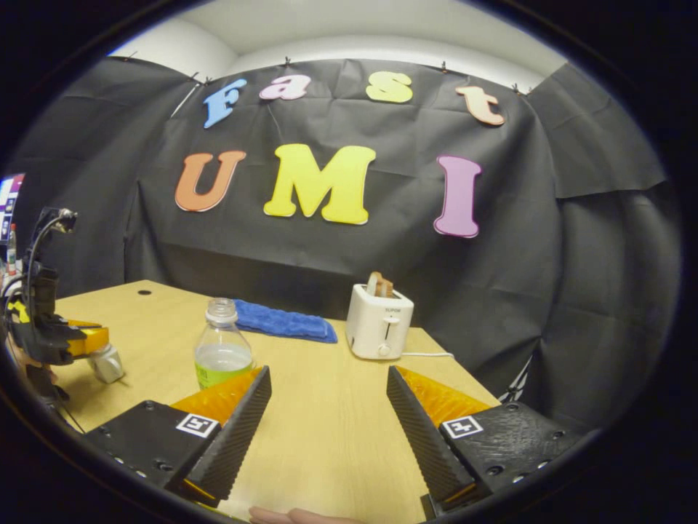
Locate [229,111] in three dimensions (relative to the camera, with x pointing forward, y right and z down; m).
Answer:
(0.788, -0.559, -0.837)

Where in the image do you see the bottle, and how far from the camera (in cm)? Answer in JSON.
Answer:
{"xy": [221, 349], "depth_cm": 18.6}

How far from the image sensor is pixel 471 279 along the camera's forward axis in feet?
2.170

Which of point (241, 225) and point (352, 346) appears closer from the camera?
point (352, 346)

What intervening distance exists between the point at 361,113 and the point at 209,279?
3.036 ft

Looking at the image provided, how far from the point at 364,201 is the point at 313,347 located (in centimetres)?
50.5

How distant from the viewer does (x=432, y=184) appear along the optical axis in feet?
2.199

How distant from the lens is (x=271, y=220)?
2.423ft

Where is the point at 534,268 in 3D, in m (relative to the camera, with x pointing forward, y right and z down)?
(0.601, 0.630, 0.018)

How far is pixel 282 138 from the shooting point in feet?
2.463

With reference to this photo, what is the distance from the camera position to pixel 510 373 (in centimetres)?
61.1

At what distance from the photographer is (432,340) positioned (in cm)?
62.8

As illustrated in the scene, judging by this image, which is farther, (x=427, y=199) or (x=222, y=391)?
(x=427, y=199)

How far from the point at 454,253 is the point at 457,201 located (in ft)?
0.605

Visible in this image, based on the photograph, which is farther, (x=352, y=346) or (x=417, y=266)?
(x=417, y=266)

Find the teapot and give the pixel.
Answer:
(106, 364)

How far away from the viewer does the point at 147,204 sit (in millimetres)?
797

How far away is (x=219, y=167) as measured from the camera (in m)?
0.775

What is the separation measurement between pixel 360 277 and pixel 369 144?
0.519 metres
